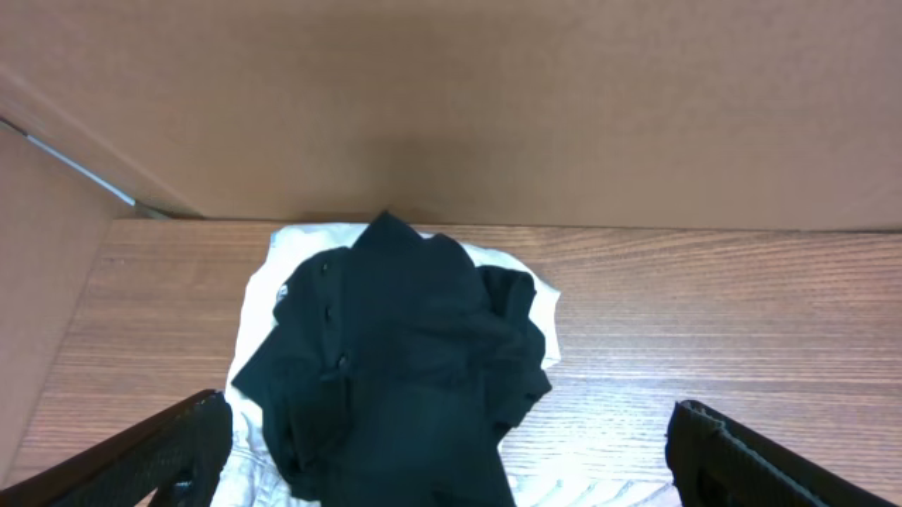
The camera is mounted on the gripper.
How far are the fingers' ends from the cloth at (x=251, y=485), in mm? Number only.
305
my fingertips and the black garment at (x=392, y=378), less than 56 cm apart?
Yes.
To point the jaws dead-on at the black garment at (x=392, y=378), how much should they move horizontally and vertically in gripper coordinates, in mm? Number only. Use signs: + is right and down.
[-40, 141]
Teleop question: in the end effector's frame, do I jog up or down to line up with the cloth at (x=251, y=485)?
down
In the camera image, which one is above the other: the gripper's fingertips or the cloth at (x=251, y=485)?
The gripper's fingertips.
